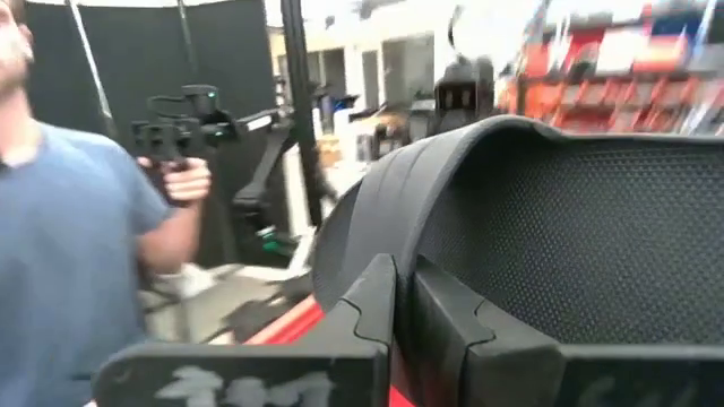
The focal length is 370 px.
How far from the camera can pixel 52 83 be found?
172.8cm

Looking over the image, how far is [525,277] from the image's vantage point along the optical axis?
151 millimetres

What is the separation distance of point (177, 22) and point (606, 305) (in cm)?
238.0

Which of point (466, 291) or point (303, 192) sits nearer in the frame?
point (466, 291)

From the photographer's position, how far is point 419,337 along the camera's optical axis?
88mm

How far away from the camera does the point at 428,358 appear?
8.2 centimetres

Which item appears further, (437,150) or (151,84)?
(151,84)

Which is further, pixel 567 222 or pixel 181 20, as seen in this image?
pixel 181 20

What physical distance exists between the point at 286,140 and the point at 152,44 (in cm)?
167.3

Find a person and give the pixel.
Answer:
(68, 226)

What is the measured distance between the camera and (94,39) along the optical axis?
1793mm

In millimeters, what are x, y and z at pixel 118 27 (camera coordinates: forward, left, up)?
(1841, 1236, 903)

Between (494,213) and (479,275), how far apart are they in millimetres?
28

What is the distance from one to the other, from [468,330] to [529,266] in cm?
10.3

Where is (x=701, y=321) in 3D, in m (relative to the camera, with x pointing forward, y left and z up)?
(0.124, -0.115, -0.039)

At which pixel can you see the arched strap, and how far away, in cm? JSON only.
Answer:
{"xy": [385, 204], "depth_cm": 12.3}

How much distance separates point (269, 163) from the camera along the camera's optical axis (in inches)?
30.11

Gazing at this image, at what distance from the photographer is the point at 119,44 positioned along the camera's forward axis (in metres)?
1.855

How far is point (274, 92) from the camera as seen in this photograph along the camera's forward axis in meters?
1.972
